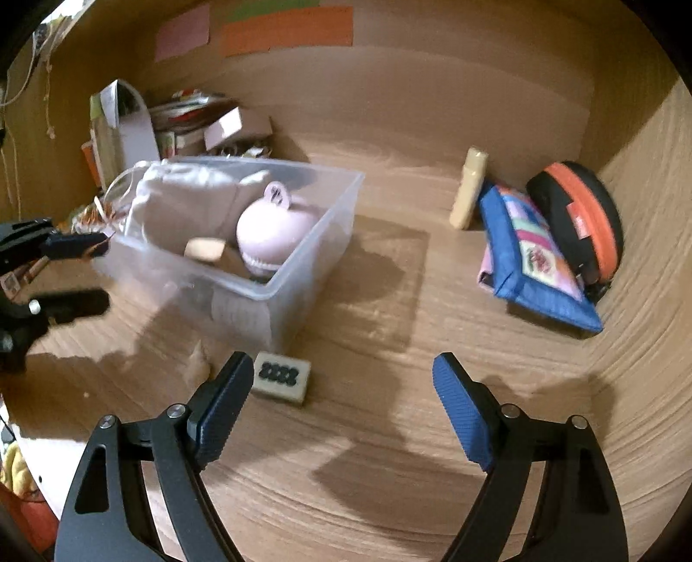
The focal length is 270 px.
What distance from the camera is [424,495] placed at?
4.27 inches

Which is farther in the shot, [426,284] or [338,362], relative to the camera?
[426,284]

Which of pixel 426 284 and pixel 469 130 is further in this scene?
pixel 469 130

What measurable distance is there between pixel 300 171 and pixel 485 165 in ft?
0.64

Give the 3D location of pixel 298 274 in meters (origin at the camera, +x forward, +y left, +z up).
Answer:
(0.153, 0.025, 0.008)

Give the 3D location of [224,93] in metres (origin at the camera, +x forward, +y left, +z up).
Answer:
(0.311, 0.187, 0.310)

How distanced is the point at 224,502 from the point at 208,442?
0.269 feet

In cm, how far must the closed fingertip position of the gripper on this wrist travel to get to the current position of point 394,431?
5.6

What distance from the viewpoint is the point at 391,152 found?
0.32 meters

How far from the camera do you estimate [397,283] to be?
0.23m

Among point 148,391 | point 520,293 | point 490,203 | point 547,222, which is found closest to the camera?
point 148,391

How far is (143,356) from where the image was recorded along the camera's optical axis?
0.515 ft

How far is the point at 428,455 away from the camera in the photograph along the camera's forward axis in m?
0.13

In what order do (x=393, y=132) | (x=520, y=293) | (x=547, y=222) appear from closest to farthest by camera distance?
(x=520, y=293) < (x=547, y=222) < (x=393, y=132)

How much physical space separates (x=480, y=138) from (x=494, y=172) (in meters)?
0.05

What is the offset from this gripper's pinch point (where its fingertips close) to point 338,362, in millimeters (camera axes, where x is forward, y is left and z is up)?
(43, 3, -12)

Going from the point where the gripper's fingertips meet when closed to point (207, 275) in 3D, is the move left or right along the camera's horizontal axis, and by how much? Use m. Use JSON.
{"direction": "left", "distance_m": 0.066}

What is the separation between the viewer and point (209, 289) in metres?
0.13

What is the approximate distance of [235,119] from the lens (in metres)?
0.27

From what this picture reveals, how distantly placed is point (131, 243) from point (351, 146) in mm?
295

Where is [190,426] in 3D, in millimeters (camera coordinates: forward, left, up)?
(61, 44, -41)

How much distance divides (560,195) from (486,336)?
150 mm

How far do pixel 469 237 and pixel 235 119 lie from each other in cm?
32.9

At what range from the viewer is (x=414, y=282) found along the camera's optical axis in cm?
23.2

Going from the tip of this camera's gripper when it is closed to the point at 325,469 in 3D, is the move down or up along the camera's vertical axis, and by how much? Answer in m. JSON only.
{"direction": "down", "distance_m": 0.062}

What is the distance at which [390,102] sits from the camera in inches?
10.72

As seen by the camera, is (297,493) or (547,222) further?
(547,222)
